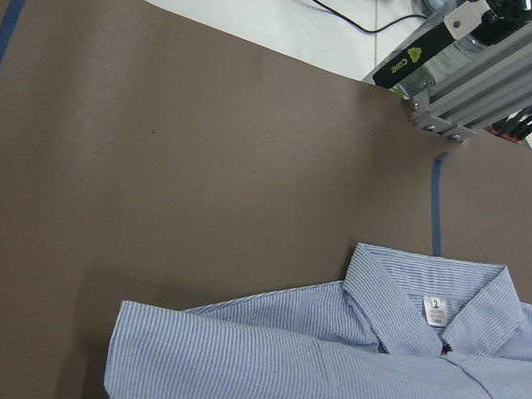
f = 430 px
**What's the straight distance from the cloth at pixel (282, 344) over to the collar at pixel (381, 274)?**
Roughly 135 mm.

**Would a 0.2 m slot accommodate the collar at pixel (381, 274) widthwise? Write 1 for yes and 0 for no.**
1

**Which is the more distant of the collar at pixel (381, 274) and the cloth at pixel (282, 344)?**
The collar.

